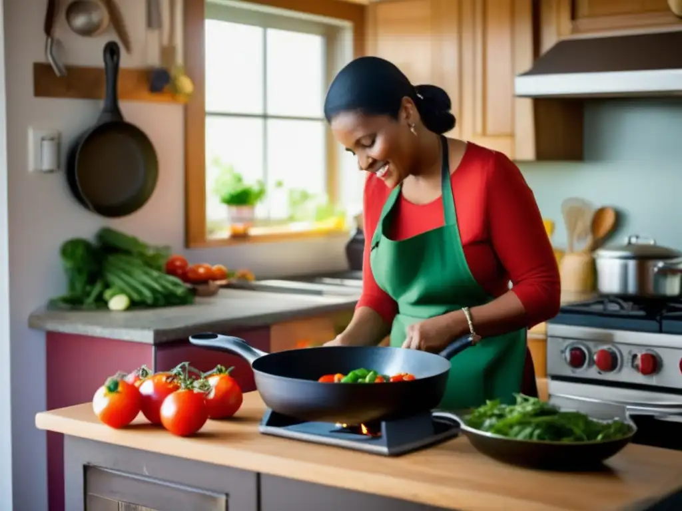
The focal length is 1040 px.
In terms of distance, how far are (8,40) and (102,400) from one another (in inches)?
68.4

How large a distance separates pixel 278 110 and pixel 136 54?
95 centimetres

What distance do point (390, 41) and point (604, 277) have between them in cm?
146

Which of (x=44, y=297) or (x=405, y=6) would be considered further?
(x=405, y=6)

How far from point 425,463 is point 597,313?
1.91 metres

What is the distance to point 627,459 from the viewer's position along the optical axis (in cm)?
171

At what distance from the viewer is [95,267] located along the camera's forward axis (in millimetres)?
3461

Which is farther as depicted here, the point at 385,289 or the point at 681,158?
the point at 681,158

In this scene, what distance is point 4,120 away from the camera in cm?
324

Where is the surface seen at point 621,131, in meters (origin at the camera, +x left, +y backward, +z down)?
(-1.14, -4.23, -0.50)

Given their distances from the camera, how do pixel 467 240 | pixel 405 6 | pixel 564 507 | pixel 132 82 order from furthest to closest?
1. pixel 405 6
2. pixel 132 82
3. pixel 467 240
4. pixel 564 507

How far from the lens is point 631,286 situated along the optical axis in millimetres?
3594

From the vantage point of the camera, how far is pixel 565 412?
65.9 inches

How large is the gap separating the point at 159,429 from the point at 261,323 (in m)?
1.38

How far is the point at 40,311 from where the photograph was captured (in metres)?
3.35

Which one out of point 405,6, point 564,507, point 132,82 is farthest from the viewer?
point 405,6

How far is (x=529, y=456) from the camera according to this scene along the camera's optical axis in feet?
5.24

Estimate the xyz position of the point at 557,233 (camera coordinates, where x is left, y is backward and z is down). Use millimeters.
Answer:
(-918, -4438, -95)

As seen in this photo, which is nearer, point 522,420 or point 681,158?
point 522,420

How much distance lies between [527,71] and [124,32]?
1472 mm

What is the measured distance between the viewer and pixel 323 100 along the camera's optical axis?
475 centimetres

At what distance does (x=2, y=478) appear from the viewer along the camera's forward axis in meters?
3.28

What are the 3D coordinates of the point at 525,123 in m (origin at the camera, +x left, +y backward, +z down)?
(-0.71, -4.02, -0.51)
